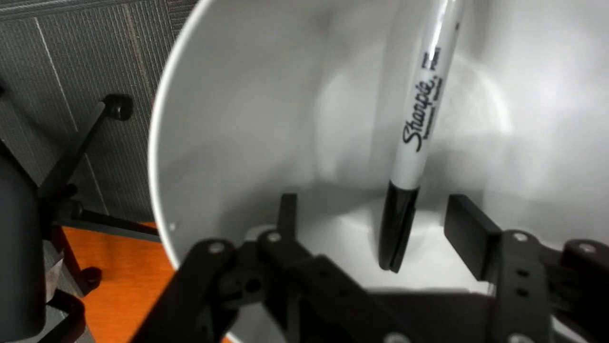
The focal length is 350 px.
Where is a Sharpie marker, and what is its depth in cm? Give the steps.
Location: (418, 128)
Opposite edges: (402, 130), (429, 136)
Apparent span = √((429 − 402)² + (136 − 130)²) = 28 px
Real span ≈ 1.1 cm
Depth = focal length × real span / apparent span = 350 × 1.1 / 28 = 13.8 cm
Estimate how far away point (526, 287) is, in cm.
8.8
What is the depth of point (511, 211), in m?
0.168
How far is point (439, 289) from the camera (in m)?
0.175
